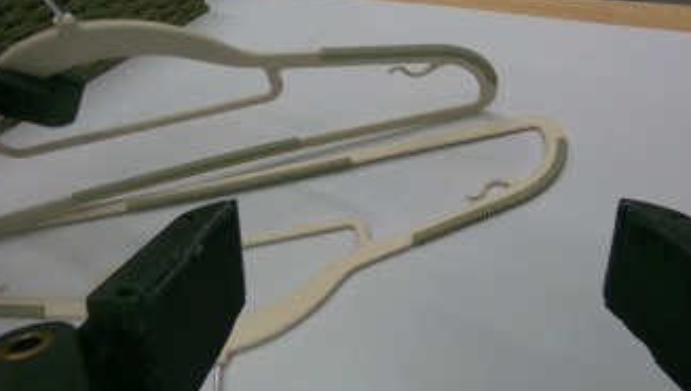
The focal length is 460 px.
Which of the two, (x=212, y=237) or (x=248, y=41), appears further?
(x=248, y=41)

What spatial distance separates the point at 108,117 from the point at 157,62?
3.63 inches

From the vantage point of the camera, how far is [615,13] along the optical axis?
1.318ft

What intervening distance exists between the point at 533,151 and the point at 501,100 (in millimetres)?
58

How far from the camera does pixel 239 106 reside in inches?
14.33

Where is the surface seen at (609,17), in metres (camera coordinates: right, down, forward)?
(0.242, -0.163, 0.399)

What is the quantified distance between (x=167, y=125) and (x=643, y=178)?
1.100 ft

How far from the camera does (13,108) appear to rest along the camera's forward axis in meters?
0.225

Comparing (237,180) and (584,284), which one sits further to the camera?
(237,180)

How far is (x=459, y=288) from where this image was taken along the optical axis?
0.217 meters

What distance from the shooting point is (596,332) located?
18.7cm

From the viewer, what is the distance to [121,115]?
40.2cm

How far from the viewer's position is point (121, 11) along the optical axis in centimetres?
46.3

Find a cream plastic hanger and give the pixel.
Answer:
[148, 41]

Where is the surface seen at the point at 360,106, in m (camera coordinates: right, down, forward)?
(0.012, -0.066, 0.343)

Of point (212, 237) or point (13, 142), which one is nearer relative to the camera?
point (212, 237)

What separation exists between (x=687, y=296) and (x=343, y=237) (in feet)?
0.625

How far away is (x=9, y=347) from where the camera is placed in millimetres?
65
